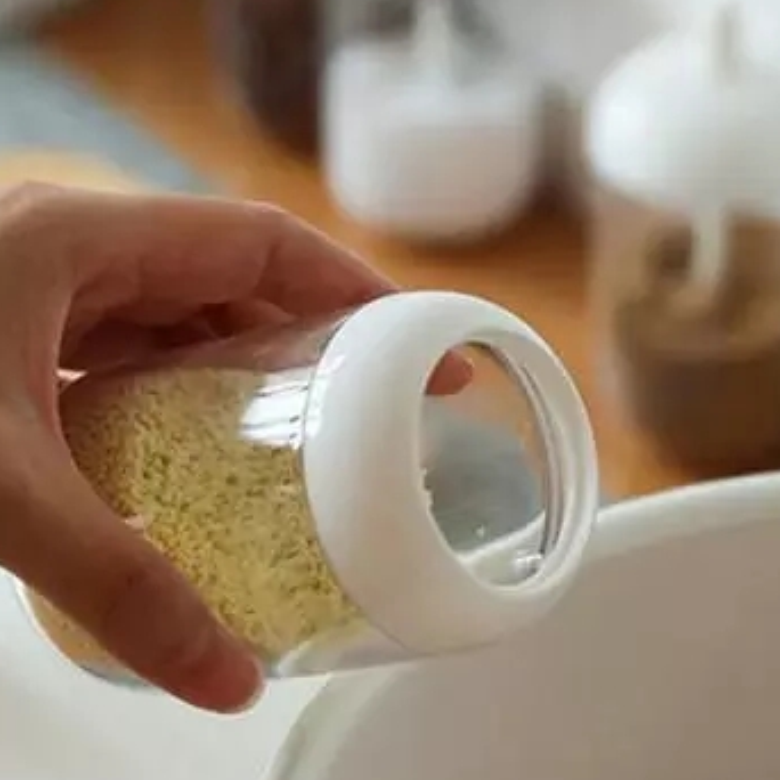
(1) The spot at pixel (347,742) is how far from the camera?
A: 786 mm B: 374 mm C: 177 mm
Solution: A
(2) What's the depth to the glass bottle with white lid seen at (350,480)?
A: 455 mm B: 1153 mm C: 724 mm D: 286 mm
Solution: C
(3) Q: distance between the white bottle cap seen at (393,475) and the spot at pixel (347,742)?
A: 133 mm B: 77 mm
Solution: B
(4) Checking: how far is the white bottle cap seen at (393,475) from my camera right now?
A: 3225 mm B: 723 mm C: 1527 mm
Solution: B
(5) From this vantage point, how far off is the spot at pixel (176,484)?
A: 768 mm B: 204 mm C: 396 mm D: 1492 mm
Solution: A
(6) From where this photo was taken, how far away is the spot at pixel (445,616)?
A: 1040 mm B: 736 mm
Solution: B
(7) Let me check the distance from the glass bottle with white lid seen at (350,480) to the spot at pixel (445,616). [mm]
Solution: 30 mm.
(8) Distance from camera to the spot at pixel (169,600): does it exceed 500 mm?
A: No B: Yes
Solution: B
